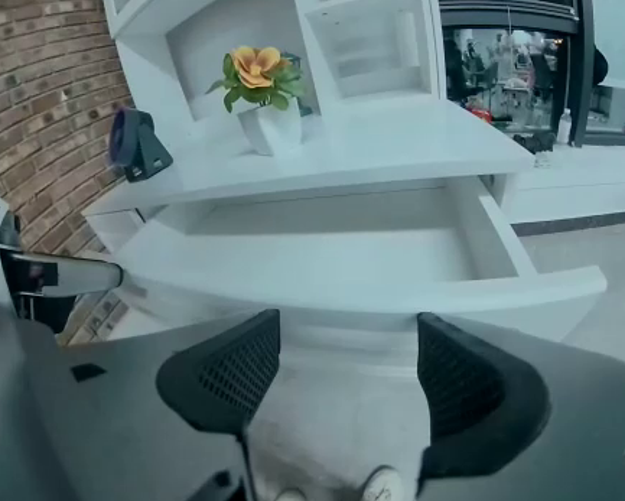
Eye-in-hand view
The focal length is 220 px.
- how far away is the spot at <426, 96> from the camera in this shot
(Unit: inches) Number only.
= 14.3
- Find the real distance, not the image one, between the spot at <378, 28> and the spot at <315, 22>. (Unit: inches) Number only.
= 11.9
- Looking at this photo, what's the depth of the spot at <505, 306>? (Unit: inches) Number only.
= 3.3
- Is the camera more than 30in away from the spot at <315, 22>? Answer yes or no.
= no
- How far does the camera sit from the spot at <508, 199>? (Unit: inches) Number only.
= 6.5
